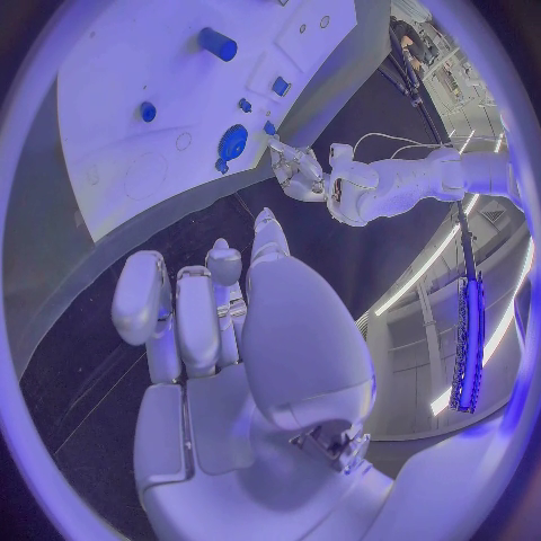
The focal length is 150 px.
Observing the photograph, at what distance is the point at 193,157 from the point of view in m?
0.19

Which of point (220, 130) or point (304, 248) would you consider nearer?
point (220, 130)

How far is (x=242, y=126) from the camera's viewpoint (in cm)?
21.7

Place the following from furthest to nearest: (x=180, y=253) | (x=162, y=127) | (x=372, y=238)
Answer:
(x=372, y=238) > (x=180, y=253) > (x=162, y=127)

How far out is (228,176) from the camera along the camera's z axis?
32.6 centimetres

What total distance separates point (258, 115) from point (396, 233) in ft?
3.71

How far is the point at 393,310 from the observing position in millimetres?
2194

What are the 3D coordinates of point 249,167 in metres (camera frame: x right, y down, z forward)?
(-0.042, -0.220, 0.370)

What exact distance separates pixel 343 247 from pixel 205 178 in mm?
975

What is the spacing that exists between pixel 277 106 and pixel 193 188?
0.21 metres

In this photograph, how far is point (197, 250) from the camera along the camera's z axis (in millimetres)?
768

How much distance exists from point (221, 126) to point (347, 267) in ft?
3.49

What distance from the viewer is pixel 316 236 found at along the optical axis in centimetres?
101.0

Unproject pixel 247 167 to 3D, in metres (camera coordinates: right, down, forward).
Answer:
(-0.046, -0.214, 0.359)

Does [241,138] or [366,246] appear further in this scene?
[366,246]

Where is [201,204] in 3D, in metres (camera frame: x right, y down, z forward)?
(-0.149, -0.122, 0.323)

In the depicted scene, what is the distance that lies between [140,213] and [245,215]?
2.924ft

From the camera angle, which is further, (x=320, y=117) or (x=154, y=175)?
(x=320, y=117)

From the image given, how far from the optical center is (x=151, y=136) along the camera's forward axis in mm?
114

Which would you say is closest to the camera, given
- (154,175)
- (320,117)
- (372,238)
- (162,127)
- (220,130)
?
(162,127)

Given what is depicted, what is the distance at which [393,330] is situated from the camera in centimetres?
209.3

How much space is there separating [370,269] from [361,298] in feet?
0.63

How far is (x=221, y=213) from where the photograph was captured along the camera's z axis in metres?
0.93
